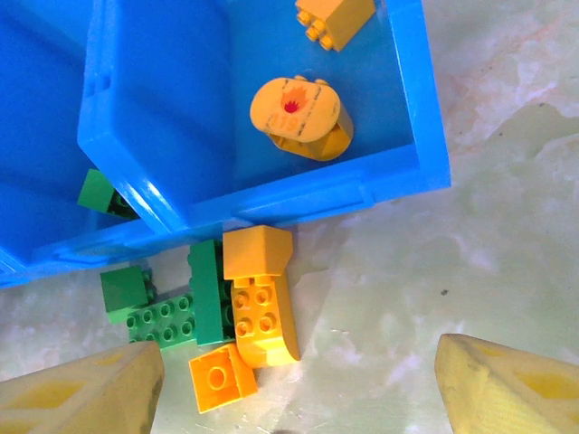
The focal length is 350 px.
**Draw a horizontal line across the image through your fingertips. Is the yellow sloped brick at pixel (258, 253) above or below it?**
Above

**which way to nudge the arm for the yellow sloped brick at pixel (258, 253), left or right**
Left

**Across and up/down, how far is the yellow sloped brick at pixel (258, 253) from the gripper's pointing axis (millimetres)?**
Left: 21 mm and down: 31 mm

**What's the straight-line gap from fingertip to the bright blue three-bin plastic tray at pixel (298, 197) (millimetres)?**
101 mm

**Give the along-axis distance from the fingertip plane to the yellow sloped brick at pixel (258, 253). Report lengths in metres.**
0.106 m

